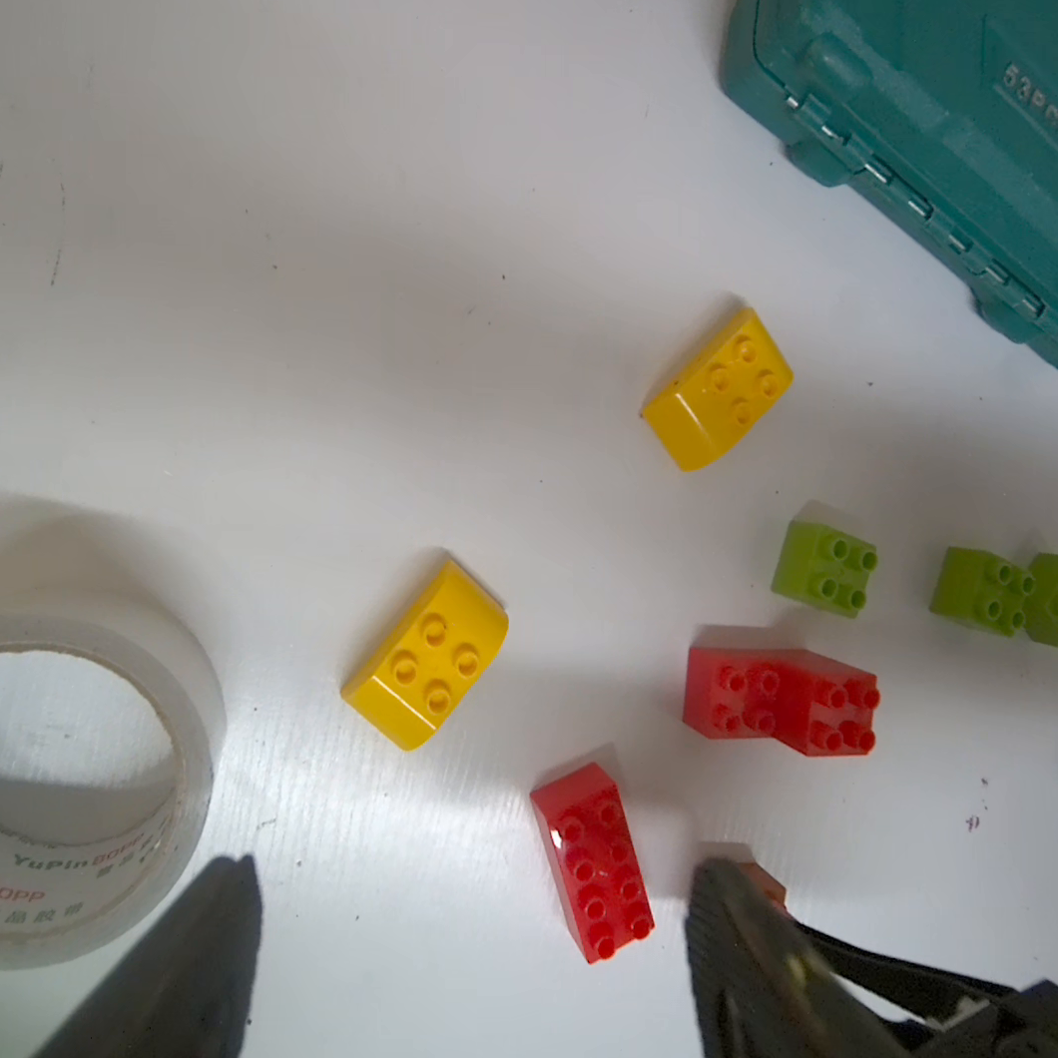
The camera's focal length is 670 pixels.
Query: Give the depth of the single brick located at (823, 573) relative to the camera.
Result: around 28.1 centimeters
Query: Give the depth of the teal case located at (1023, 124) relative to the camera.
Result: around 25.2 centimeters
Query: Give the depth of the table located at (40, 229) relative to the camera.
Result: around 21.4 centimeters
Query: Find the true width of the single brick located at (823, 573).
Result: around 3.7 centimeters
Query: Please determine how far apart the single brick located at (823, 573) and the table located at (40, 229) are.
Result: around 31.3 centimeters
